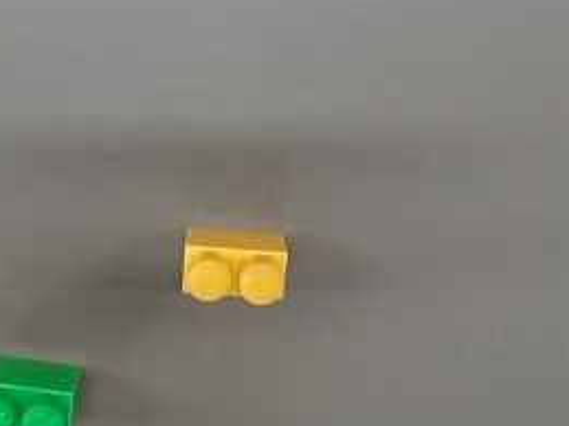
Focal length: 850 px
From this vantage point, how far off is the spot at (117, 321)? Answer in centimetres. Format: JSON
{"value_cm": 56.4}

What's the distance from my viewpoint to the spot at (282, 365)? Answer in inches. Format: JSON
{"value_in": 23.0}

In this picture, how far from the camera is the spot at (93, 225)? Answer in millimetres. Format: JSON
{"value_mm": 543}

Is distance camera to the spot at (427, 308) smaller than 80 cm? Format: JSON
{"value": true}

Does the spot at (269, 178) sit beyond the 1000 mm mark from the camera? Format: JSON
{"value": false}

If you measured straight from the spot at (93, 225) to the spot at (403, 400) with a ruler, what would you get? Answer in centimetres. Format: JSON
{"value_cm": 24.4}

